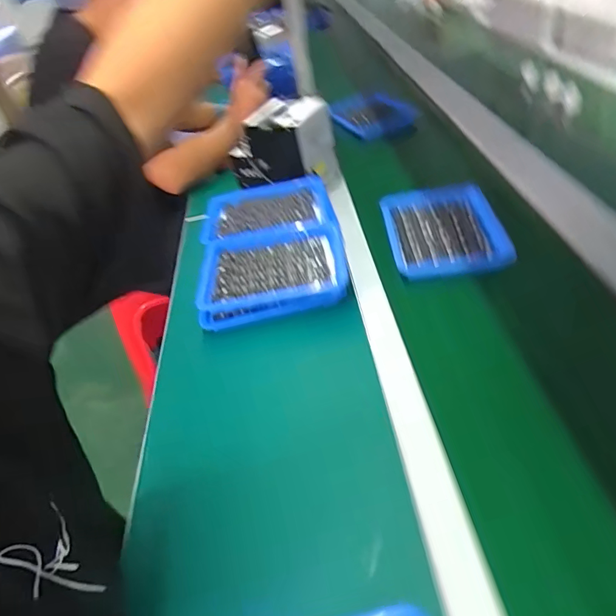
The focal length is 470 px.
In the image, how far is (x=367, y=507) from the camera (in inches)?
22.36

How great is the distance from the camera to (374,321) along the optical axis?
0.701 meters

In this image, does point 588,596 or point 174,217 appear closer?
point 588,596

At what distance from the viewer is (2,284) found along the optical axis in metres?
0.240

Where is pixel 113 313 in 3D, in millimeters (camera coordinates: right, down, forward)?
(-518, 14, 1255)

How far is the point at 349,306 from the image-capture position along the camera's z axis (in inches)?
25.47

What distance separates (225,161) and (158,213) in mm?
187

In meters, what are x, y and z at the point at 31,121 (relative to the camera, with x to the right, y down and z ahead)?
(-0.158, -0.107, 0.269)

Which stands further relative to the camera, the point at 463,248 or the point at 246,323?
the point at 463,248

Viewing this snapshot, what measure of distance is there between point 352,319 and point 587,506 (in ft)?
1.115

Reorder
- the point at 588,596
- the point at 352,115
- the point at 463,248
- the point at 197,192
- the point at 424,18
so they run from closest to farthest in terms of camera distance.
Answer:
the point at 588,596 < the point at 463,248 < the point at 197,192 < the point at 352,115 < the point at 424,18

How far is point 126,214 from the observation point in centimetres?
101.9

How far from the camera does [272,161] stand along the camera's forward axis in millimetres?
954

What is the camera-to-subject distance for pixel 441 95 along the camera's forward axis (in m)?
1.861

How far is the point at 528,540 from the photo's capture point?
530 mm

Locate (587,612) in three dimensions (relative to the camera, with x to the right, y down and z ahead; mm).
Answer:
(288, 314, 486)

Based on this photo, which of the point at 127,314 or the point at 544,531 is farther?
the point at 127,314

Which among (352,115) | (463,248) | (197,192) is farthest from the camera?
(352,115)

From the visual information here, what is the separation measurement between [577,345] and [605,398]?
0.212 ft

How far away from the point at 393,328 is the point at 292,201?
0.946 feet

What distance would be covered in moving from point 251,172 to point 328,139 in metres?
0.166

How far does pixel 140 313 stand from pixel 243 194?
0.553 meters

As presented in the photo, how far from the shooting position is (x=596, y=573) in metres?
0.495
